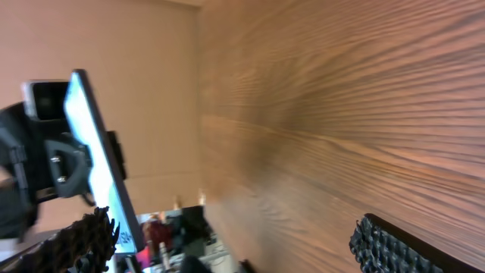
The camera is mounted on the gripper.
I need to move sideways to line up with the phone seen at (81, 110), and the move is 13 centimeters to the left.
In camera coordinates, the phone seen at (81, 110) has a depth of 20 centimeters.
